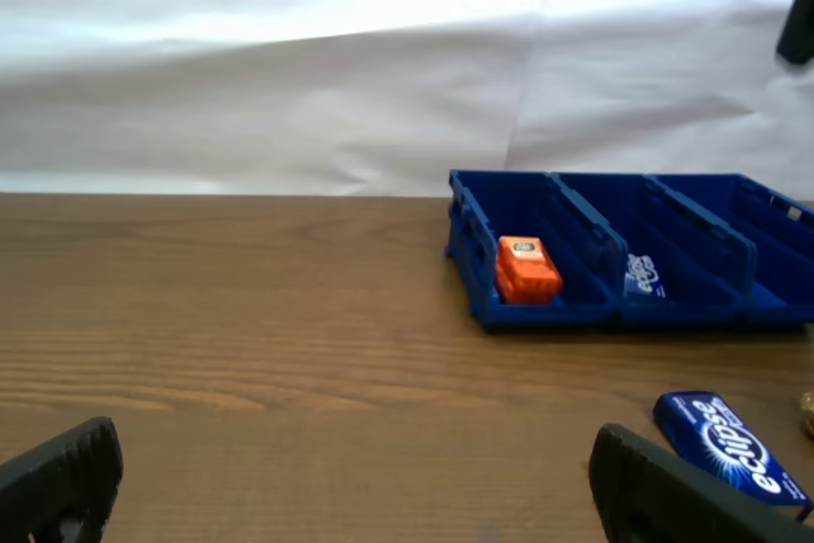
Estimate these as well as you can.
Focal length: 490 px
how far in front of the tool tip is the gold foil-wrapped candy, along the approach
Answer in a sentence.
Measured along the approach axis, the fingertips are short of the gold foil-wrapped candy by 192 mm.
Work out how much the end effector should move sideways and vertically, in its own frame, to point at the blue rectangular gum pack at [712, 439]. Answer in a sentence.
The in-plane displacement from the gripper axis to the blue rectangular gum pack at [712, 439] amounts to 199 mm right and 133 mm down.
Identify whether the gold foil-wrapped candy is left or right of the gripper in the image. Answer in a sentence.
The gold foil-wrapped candy is positioned to the gripper's right.
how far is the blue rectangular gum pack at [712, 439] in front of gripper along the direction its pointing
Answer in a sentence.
Projected onto the approach axis, the distance from the fingertips to the blue rectangular gum pack at [712, 439] comes to 146 mm.
